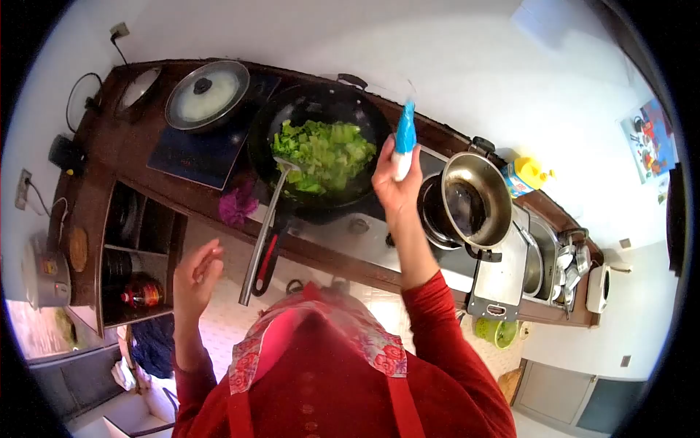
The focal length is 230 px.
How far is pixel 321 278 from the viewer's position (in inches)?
56.20

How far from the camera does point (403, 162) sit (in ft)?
1.078

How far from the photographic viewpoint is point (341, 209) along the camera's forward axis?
56.8 cm

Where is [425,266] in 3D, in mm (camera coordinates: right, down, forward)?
(144, 81, 359)

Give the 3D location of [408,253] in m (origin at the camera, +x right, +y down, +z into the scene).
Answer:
(0.112, 0.058, 0.360)

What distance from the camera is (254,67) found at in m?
0.566

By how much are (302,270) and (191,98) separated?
47.93 inches

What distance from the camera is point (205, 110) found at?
463 millimetres

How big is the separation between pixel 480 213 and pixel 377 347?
0.580 m

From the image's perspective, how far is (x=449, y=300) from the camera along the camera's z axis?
333mm

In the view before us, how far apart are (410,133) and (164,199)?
27.54 inches

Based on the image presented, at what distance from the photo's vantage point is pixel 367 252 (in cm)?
59.4

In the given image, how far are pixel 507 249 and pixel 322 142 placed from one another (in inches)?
28.64

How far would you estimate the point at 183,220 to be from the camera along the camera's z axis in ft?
3.577

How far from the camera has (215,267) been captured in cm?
26.8

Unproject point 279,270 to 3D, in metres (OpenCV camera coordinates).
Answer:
(-0.398, 0.331, 1.391)
